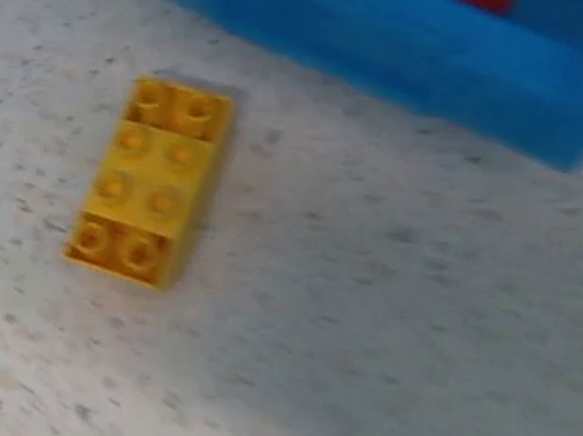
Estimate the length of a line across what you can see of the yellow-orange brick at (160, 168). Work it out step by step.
True span ~ 6.4 cm
Edge pixels: (118, 275), (195, 82)
Span in pixels = sqrt((195 - 118)**2 + (275 - 82)**2) = 208 px
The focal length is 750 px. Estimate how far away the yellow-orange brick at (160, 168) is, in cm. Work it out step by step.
Depth = focal length * true span / span in pixels = 750 * 6.4 / 208 = 23.1 cm
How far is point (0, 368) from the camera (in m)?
0.23
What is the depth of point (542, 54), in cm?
17.5
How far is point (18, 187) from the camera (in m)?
0.25
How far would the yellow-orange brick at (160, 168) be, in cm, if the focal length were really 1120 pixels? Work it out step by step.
Depth = focal length * true span / span in pixels = 1120 * 6.4 / 208 = 34.5 cm
